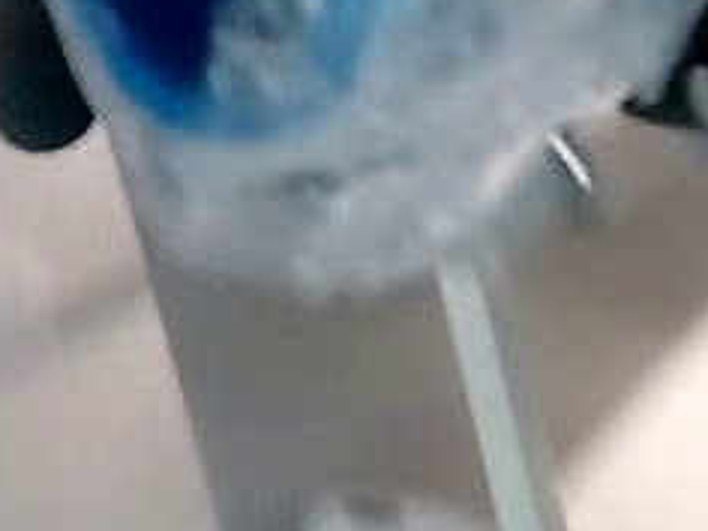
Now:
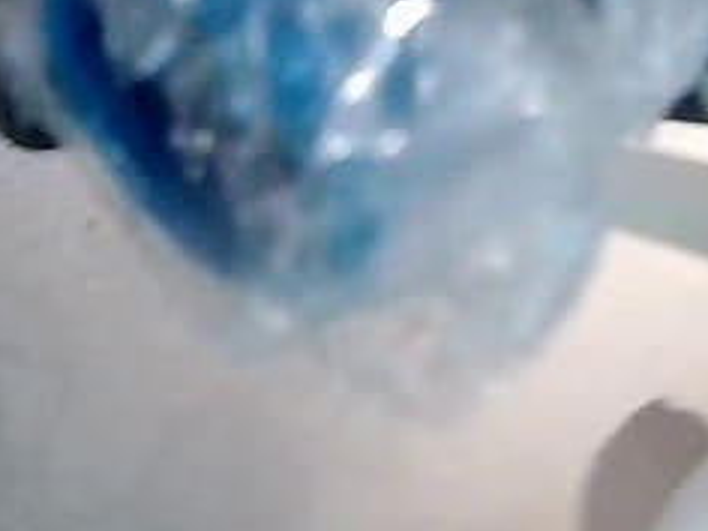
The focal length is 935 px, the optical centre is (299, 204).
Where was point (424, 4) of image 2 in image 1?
moved
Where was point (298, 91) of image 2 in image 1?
moved
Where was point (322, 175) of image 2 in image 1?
moved
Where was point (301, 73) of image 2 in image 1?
moved
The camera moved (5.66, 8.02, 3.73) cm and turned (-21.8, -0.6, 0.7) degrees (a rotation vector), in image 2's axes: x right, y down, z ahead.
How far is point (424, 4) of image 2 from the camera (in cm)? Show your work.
Same point in image 1: it moved, so can't triangulate
Depth ≈ 7.4 cm
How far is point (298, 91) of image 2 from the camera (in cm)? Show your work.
Same point in image 1: it moved, so can't triangulate
Depth ≈ 7.3 cm
